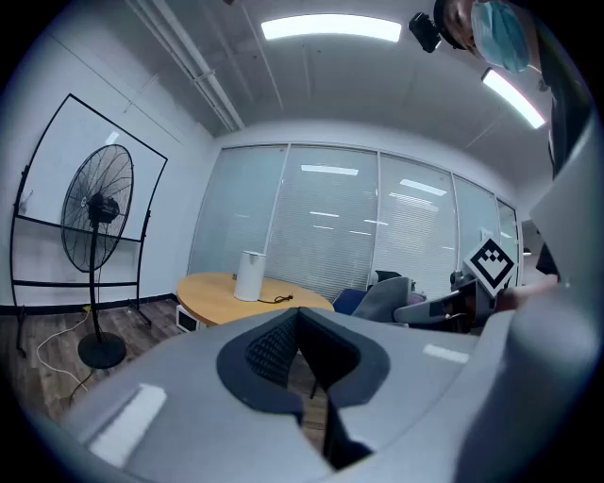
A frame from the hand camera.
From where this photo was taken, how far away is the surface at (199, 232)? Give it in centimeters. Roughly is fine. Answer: I'd say 167 cm.
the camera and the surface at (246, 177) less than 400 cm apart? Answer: yes
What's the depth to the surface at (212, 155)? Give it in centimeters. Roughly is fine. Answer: The depth is 182 cm.
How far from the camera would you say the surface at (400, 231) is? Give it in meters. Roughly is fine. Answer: Maybe 1.34 m.
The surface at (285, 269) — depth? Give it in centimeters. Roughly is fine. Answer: 145 cm or so.
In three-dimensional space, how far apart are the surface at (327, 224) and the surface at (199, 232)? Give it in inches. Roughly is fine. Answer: approx 65 in
